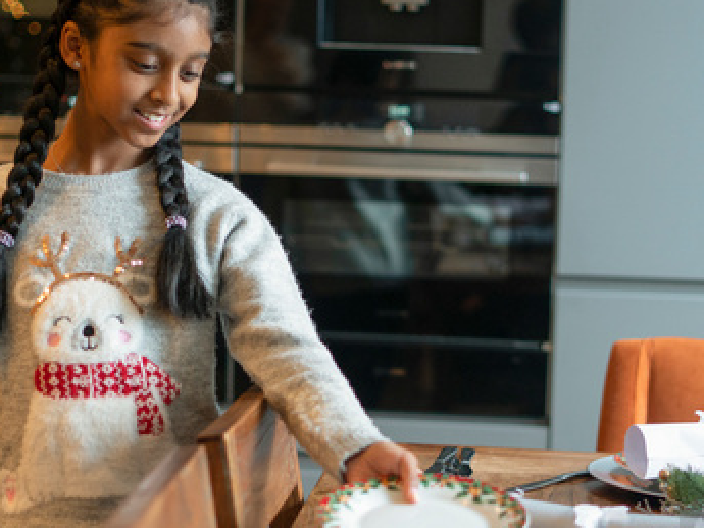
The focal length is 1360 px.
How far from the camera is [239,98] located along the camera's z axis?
2.58 metres

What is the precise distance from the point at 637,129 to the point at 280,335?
1358 millimetres

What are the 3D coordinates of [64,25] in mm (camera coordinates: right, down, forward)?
(-312, -259, 1477)

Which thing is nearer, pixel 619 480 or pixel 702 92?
pixel 619 480

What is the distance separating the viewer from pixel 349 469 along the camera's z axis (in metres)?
1.17

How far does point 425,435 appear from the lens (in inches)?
102

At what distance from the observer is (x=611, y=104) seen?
250cm

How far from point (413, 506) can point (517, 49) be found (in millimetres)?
1605

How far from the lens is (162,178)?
1421mm

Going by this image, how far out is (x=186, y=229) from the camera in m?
1.40

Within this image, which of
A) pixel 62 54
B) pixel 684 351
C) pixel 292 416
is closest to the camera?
pixel 292 416

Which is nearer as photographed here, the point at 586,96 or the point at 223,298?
the point at 223,298

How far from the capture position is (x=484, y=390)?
2.59 metres

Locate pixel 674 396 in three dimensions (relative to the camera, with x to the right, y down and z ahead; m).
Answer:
(0.44, 0.18, 1.85)

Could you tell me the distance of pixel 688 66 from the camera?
2.49 meters

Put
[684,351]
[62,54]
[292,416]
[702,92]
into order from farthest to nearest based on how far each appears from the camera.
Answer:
[702,92] > [684,351] > [62,54] > [292,416]

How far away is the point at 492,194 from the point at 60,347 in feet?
4.46

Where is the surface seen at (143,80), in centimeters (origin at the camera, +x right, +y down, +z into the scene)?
(-21, -18, 136)

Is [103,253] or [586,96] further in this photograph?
[586,96]

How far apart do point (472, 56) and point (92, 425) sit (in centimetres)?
142

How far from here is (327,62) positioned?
8.40 ft

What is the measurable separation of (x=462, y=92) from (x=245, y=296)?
49.6 inches

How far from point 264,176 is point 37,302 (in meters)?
1.26
